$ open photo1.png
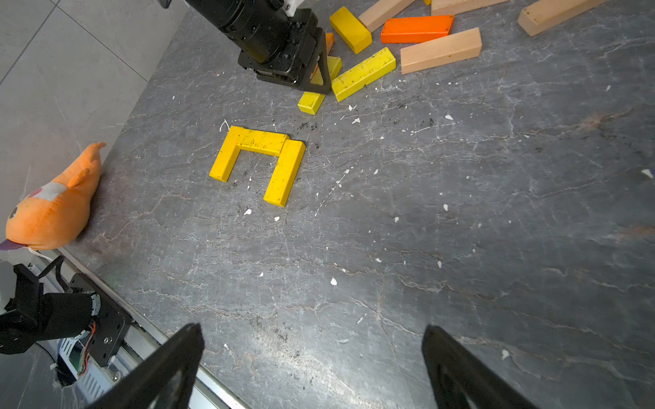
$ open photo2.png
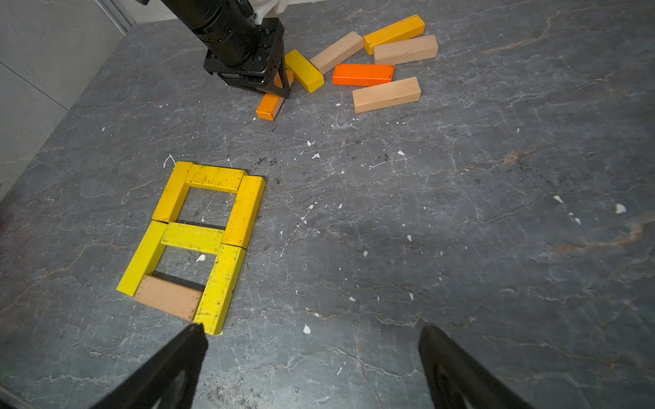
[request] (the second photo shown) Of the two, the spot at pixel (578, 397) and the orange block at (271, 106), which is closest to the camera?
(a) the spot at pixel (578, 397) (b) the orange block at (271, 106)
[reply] (a) the spot at pixel (578, 397)
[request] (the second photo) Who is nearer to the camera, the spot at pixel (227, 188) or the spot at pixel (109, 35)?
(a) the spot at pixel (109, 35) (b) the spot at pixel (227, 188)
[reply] (b) the spot at pixel (227, 188)
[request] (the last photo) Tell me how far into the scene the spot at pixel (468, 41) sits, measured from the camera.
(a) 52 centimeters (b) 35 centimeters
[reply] (b) 35 centimeters
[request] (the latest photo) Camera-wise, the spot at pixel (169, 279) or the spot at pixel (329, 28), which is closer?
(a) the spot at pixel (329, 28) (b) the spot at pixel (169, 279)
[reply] (b) the spot at pixel (169, 279)
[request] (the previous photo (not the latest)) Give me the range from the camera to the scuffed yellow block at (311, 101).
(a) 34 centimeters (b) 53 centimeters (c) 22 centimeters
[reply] (a) 34 centimeters
